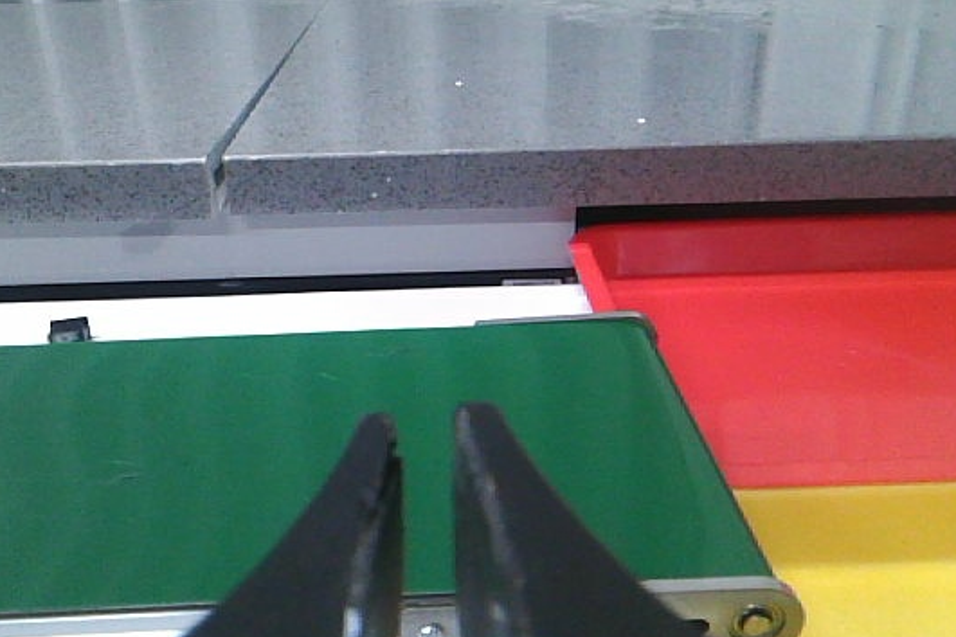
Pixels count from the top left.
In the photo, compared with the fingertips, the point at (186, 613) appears lower.
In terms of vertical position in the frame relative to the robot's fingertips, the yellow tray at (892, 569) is further down.
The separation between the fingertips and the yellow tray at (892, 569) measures 289 millimetres.
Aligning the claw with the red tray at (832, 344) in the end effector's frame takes 219 millimetres right and 151 millimetres down.
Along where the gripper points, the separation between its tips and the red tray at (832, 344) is 324 millimetres.
